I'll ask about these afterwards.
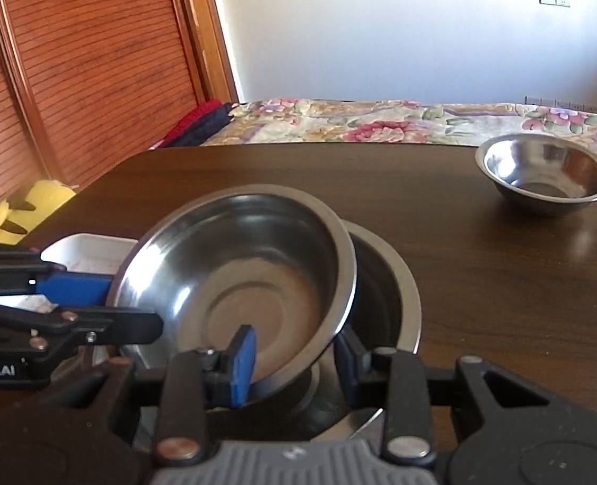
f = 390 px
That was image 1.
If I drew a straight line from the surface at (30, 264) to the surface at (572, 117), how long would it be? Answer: Just about 1.436 m.
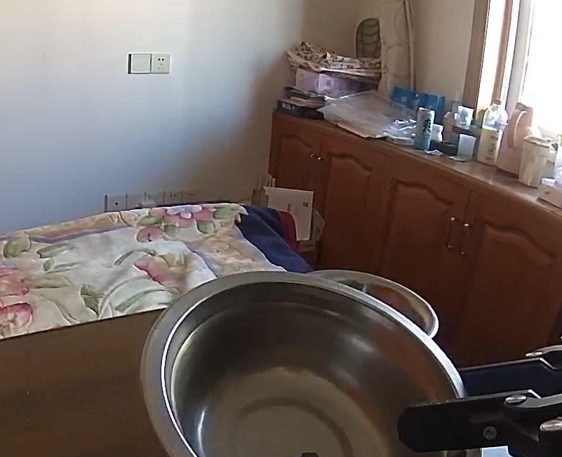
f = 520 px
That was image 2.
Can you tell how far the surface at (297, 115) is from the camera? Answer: Around 2.219 m.
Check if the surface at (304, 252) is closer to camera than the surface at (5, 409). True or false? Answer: False.
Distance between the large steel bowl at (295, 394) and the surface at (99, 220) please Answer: 1.244 m or so.
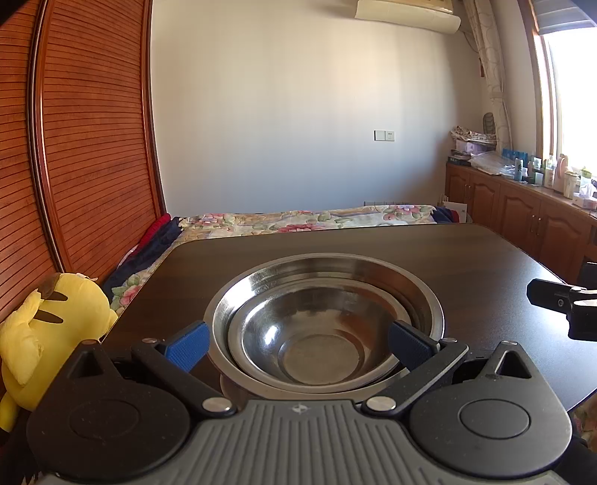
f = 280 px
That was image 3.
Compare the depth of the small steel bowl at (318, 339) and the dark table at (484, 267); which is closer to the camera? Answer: Looks like the small steel bowl.
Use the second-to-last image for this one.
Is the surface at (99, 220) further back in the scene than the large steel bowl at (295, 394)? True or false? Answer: True.
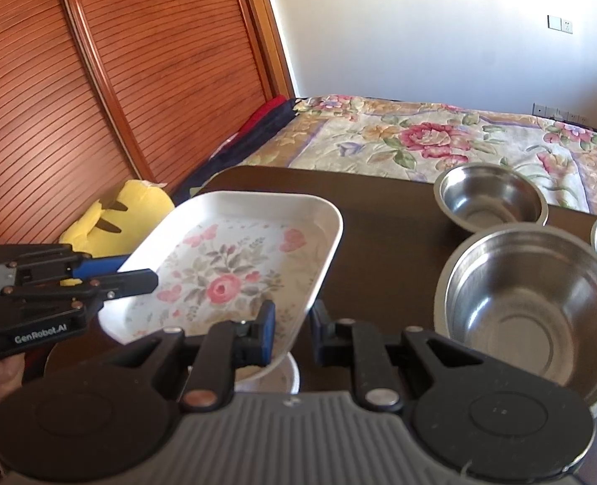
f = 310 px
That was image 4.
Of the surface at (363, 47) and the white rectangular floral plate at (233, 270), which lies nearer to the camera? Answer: The white rectangular floral plate at (233, 270), it seems.
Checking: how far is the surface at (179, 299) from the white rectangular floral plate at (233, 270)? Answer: approx 0.038 m
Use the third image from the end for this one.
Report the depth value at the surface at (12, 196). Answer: It's roughly 1.892 m from the lens.
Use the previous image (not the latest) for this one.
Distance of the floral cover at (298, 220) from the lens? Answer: About 1.426 m from the camera.
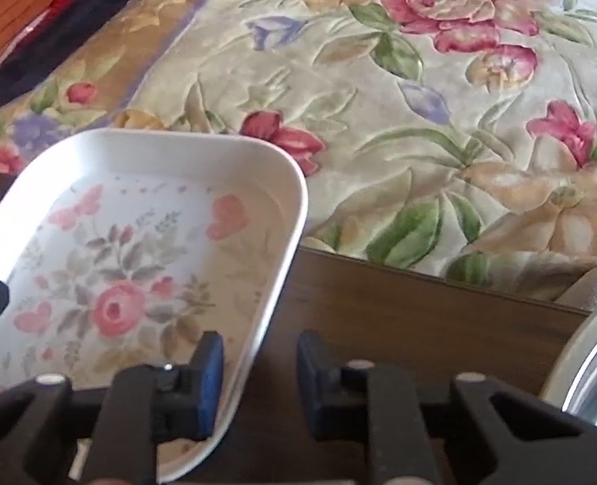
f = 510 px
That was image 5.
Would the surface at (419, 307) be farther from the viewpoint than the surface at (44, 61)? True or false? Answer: False.
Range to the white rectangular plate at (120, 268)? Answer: 0.185 m, roughly.
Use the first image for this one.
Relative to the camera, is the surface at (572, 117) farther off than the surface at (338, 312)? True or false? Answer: True.
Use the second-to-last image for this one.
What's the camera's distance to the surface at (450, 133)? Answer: Maybe 0.971 m.
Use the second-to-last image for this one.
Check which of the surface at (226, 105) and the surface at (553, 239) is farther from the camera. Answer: The surface at (226, 105) is farther.
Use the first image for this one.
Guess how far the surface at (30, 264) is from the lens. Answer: Depth: 0.172 m.
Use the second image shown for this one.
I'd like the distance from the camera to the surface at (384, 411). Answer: Roughly 0.204 m from the viewpoint.
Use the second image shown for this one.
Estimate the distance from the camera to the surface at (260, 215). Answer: Roughly 1.493 m.
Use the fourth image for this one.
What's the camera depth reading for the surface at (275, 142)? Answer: Around 1.066 m.
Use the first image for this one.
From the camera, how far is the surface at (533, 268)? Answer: It's about 0.247 m away.
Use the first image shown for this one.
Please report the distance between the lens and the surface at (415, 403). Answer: Looks like 0.069 m.
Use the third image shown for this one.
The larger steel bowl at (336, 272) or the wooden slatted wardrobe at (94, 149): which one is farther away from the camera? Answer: Looks like the wooden slatted wardrobe.
